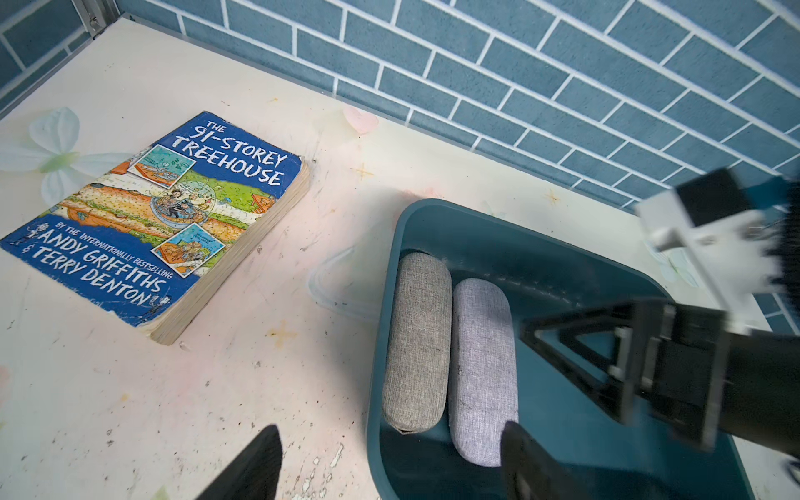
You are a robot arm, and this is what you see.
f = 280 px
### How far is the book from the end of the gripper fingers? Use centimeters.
24.5

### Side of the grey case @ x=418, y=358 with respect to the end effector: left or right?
right

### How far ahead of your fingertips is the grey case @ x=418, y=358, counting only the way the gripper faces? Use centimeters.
11.7

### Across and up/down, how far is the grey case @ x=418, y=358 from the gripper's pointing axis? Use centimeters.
right by 2.2, down by 8.6

